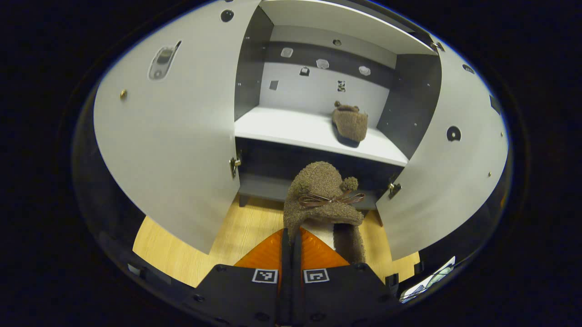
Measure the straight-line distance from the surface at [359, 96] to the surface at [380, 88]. 11.1 centimeters
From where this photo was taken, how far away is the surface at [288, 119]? 43.5 centimeters
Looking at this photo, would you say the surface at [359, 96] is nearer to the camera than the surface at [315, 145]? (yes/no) No
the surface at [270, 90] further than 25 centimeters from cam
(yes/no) Yes
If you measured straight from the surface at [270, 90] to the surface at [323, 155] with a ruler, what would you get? 38.2 centimeters
